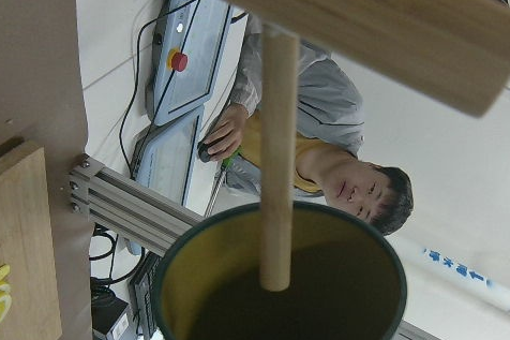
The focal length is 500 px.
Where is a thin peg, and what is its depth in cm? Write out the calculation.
Location: (276, 147)
Edge pixels: (261, 158), (295, 159)
Apparent size = √((295 − 261)² + (159 − 158)²) = 34 px
Real size ≈ 1.0 cm
Distance = focal length × real size ÷ apparent size = 500 × 1.0 ÷ 34 = 14.7 cm
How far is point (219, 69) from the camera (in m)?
1.089
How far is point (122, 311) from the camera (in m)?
1.040
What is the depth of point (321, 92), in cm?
140.5
